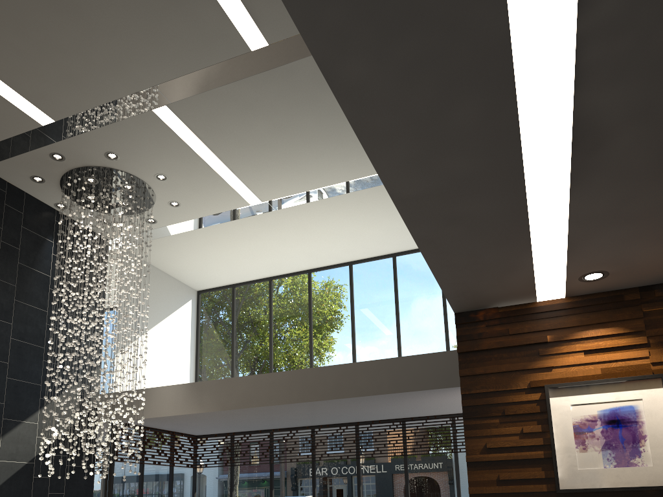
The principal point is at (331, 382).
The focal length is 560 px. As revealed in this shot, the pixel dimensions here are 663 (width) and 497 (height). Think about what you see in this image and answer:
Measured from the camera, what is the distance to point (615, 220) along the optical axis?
3007 millimetres

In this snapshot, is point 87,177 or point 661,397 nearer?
point 661,397

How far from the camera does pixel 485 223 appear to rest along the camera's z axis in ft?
9.82

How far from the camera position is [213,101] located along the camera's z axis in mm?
6440

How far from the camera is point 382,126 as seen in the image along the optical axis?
2.20 metres

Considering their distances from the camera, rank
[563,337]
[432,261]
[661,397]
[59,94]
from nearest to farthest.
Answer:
[432,261] → [661,397] → [563,337] → [59,94]

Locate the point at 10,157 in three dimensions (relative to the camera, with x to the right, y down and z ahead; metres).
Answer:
(-4.22, -2.96, 7.35)

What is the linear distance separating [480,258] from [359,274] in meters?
7.40

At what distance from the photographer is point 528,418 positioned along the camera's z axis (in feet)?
13.3

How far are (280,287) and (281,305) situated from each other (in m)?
0.39

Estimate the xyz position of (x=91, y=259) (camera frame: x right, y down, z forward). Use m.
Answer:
(-3.97, -2.04, 9.23)

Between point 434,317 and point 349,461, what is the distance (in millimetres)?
2991

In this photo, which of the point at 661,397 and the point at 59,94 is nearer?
the point at 661,397

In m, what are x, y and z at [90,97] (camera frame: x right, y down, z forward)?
(-2.72, -3.23, 6.32)

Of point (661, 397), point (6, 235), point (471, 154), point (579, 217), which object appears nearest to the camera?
point (471, 154)

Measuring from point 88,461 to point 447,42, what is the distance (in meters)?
8.40

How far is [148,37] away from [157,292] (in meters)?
5.69

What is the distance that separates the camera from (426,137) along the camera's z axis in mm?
2274

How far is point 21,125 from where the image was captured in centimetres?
674

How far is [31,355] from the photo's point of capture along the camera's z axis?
26.1 ft

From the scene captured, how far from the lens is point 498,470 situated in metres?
4.07

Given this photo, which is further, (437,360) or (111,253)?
(111,253)

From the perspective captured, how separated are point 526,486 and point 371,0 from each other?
3.23m
